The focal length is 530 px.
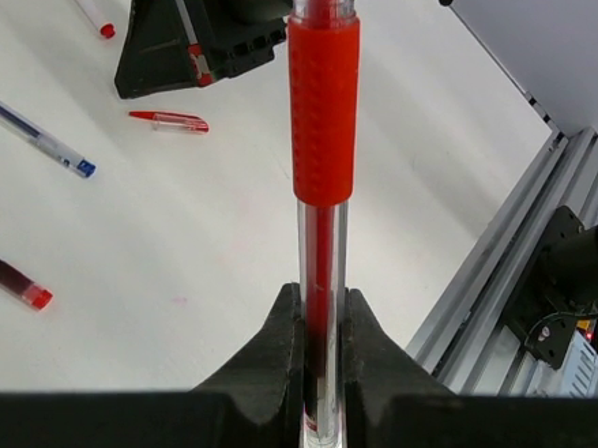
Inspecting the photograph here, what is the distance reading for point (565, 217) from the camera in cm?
55.0

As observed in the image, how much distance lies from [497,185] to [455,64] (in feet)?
0.520

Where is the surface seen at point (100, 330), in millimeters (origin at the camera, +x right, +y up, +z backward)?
(-103, -55, -281)

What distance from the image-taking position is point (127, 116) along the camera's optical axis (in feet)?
1.135

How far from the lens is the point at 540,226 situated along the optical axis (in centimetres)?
52.8

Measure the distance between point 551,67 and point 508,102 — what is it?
138 mm

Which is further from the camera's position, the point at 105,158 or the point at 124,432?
the point at 105,158

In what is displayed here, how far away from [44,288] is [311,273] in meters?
0.221

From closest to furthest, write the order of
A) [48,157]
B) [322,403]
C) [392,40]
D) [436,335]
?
[322,403] < [48,157] < [436,335] < [392,40]

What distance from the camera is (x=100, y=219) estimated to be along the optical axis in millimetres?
307

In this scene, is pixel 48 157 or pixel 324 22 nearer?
pixel 324 22

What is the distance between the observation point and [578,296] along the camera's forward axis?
46.6cm

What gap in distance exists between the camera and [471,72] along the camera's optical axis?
608 mm

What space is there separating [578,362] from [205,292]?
0.357m

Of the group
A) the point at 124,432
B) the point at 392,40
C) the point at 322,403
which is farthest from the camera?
the point at 392,40

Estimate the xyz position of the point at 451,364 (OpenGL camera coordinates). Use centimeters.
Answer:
(11.8, -10.8, -39.9)

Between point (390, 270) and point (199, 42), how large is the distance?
22.2 cm

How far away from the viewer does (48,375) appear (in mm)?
260

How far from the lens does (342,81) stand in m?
0.078

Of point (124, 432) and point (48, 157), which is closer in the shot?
point (124, 432)

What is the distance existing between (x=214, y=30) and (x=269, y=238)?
5.73 inches

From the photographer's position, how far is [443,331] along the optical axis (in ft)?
1.336

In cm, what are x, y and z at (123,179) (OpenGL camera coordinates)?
(-10.4, 2.7, -32.5)
